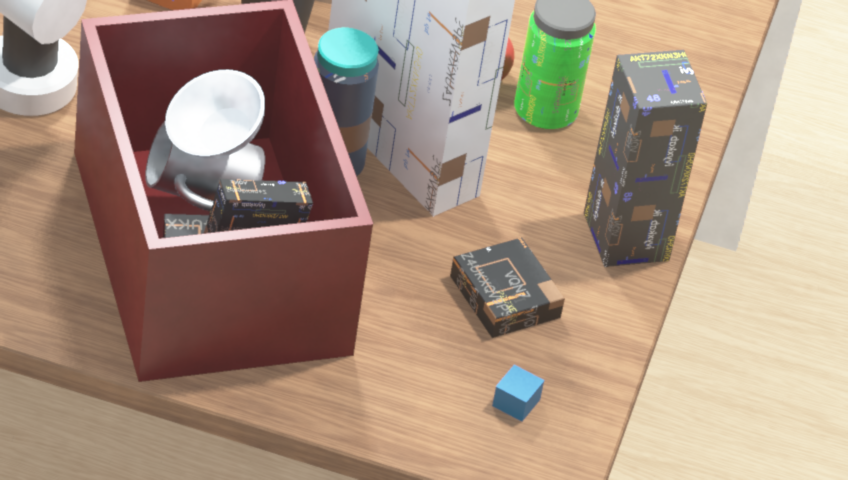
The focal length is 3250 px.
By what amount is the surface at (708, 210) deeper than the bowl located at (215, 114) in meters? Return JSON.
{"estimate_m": 1.01}

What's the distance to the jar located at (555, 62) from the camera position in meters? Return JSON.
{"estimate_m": 3.14}

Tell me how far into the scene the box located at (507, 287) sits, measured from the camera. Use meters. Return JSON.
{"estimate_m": 3.01}

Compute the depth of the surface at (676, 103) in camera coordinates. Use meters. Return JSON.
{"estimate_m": 2.95}

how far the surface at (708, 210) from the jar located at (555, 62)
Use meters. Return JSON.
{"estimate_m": 0.90}

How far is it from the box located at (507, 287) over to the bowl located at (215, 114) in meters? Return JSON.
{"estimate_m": 0.31}

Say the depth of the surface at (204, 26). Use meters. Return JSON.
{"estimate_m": 3.02}

